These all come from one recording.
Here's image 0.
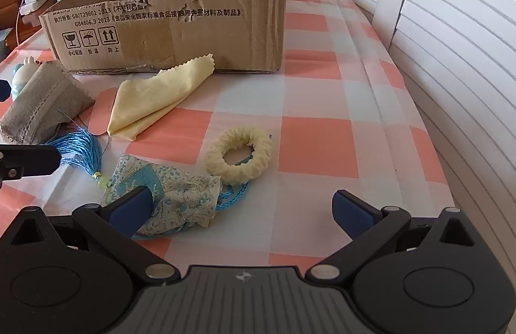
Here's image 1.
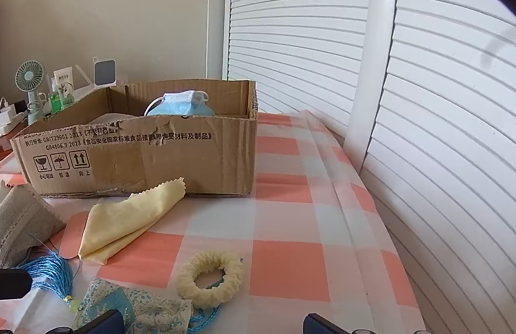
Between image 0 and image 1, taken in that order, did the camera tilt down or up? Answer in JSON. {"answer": "up"}
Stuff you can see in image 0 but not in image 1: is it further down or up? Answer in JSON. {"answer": "down"}
